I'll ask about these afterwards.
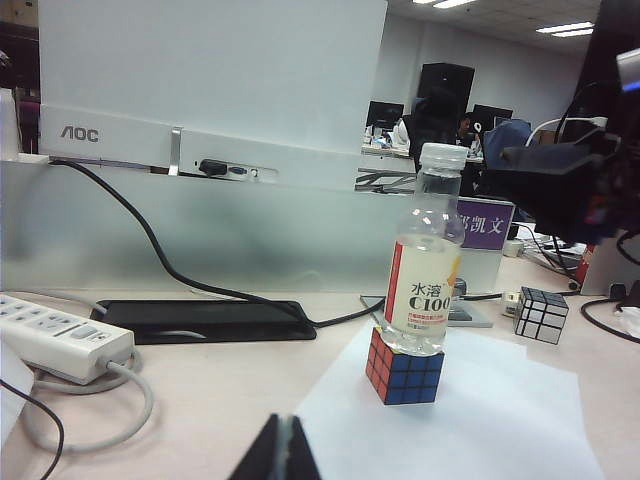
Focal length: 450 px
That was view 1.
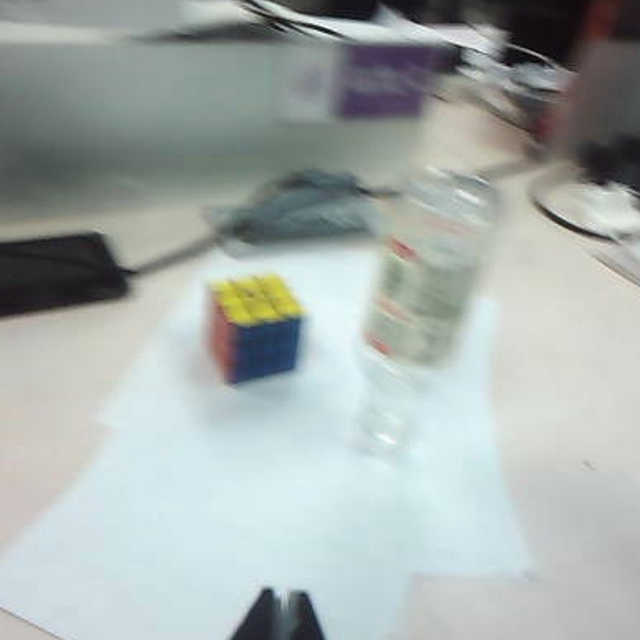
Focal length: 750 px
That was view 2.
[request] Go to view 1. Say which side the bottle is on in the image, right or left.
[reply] right
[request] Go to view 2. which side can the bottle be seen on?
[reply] right
